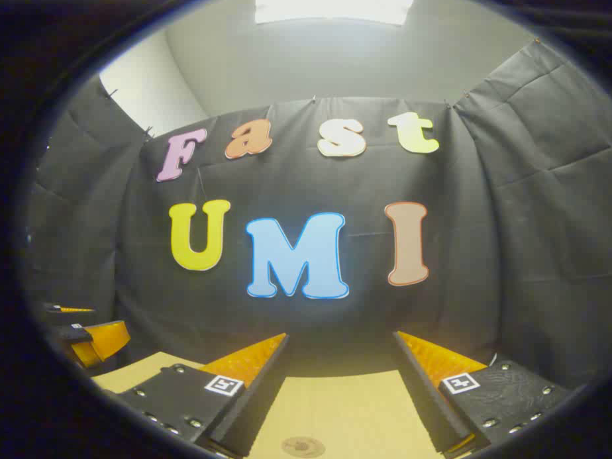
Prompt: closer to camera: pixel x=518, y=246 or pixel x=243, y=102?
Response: The closer one is pixel x=518, y=246.

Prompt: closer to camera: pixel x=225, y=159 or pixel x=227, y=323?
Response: The closer one is pixel x=227, y=323.

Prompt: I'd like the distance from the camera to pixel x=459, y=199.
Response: Its depth is about 0.614 m.

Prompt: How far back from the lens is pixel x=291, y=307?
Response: Maybe 0.642 m.

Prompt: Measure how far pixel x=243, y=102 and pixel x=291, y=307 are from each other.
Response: ~1.928 m

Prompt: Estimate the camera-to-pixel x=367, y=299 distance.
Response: Depth: 0.609 m.

